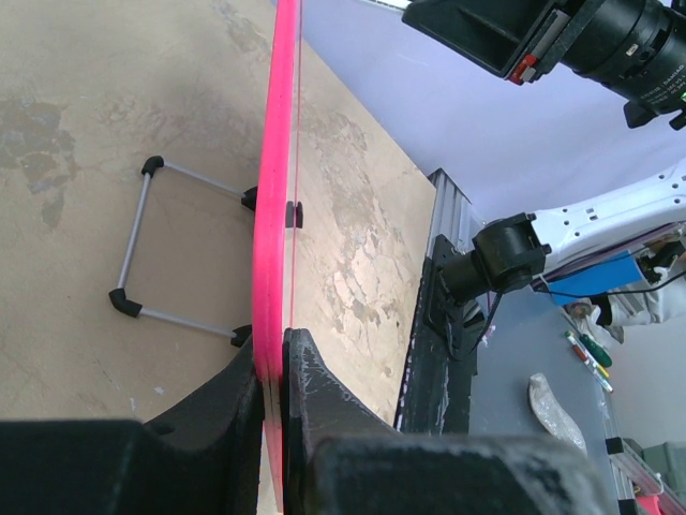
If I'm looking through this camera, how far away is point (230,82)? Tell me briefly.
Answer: It's 54.8 cm away.
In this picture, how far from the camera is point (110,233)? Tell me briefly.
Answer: Maybe 34.2 cm.
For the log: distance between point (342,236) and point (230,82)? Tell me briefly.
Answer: Roughly 23.0 cm.
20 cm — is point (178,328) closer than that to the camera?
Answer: No
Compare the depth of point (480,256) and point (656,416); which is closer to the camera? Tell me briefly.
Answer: I'd say point (480,256).
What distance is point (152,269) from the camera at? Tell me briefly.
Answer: That's 35.6 cm.
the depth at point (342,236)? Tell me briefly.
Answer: It's about 57.1 cm away.
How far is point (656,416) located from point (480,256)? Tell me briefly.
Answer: Close to 102.8 cm.
